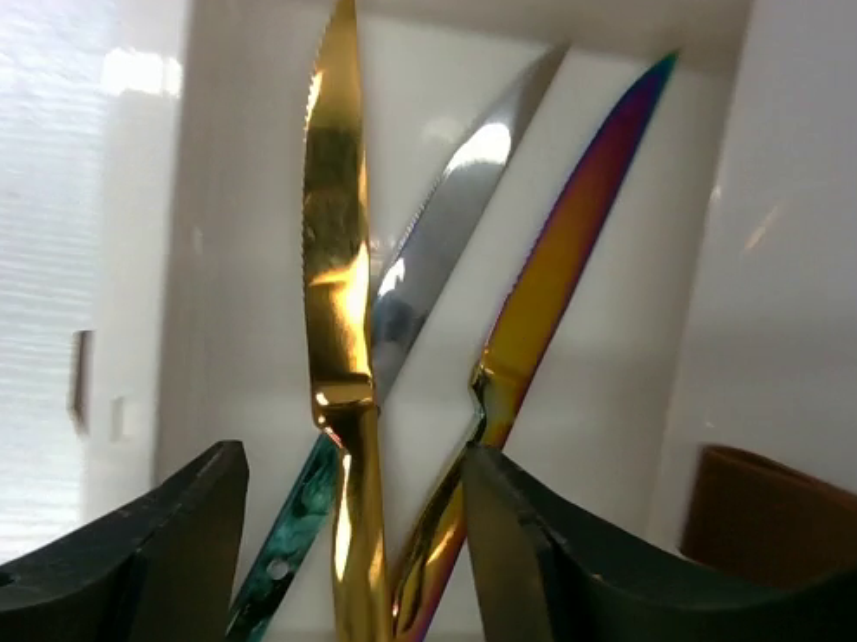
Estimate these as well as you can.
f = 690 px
Which border of the frame, left or right, lies furthest from the small cream drawer at pixel (236, 262)?
A. left
B. right
B
If a plan requires the iridescent knife at pixel (573, 244) to be left of the gripper in the camera view, is that requirement met?
A. yes
B. no
B
Reading across the image the way English is read, which one comes earlier, the brown handle at pixel (773, 511) or the gold knife at pixel (341, 262)?
A. the brown handle
B. the gold knife
B
Is it false that the small cream drawer at pixel (236, 262) sits left of the photo's centre?
A. no
B. yes
A
If a line-scan sensor read this frame column by column starting from the right edge, which would it capture first, the teal handle at pixel (302, 516) or the iridescent knife at pixel (573, 244)?
A. the teal handle
B. the iridescent knife
B
Which of the gripper's sides, left or right, faces away from the brown handle at pixel (773, 511) from the wrist camera's view?
A. right
B. left
B
